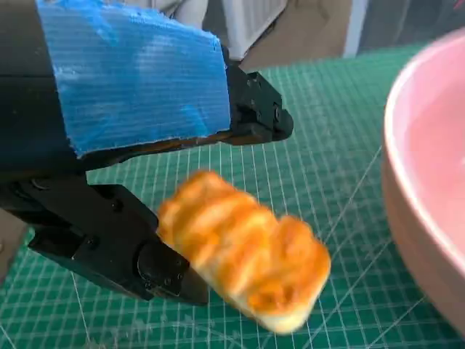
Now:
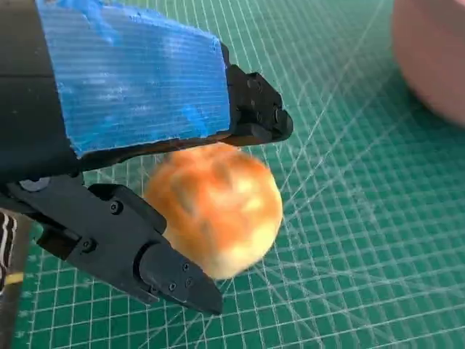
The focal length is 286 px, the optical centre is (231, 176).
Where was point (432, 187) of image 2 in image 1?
out of view
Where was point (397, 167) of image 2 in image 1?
out of view
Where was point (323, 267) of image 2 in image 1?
out of view
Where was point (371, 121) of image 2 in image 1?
[363, 311]
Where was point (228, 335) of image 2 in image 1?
out of view
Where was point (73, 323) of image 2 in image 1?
out of view
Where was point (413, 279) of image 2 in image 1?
out of view
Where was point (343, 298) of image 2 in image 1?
out of view
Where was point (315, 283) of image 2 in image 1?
out of view
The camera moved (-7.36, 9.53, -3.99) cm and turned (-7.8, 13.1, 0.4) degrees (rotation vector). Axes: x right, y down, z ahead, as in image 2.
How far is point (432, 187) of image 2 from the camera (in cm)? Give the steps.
In image 1: out of view, so can't triangulate
Estimated depth ≈ 19.4 cm
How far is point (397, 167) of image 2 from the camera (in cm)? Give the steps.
In image 1: out of view, so can't triangulate
Estimated depth ≈ 20.1 cm
